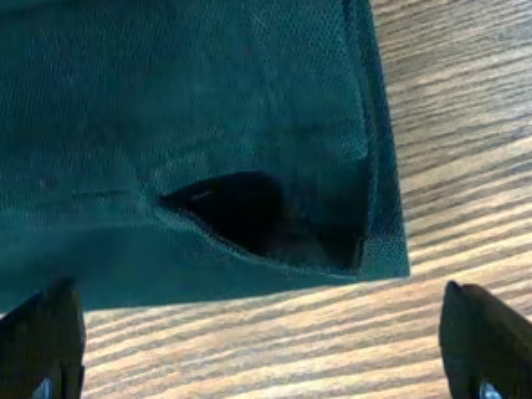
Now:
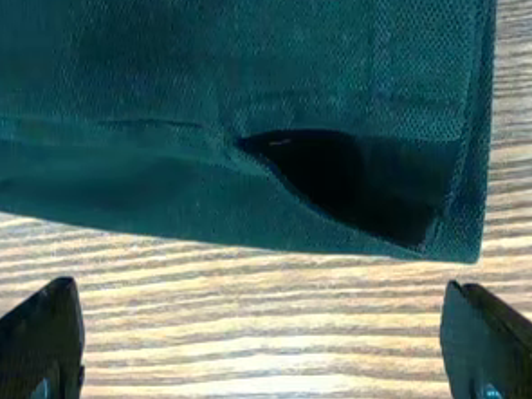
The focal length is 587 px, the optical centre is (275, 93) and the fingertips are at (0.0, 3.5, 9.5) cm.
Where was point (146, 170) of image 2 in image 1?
[82, 245]
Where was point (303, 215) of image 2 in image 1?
[236, 261]
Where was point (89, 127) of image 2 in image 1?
[17, 215]
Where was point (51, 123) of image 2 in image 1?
out of view
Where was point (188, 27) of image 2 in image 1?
[92, 101]
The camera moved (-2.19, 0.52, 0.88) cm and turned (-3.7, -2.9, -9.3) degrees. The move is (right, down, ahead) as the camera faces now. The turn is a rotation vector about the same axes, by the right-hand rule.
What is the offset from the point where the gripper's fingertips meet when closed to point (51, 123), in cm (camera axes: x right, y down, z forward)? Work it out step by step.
In image 1: out of view, so can't triangulate
Estimated depth ≈ 14.6 cm
Right of the camera = (x − centre x) × depth / focal length = (51 − 275) × 14.6 / 587 = -5.6 cm
Down from the camera = (y − centre y) × depth / focal length = (123 − 93) × 14.6 / 587 = 0.7 cm
Offset = (right, down, depth) − fingertips = (-5.6, 0.7, 14.6) − (0.0, 3.5, 9.5) = (-5.6, -2.8, 5.1) cm
Between the fingers? no
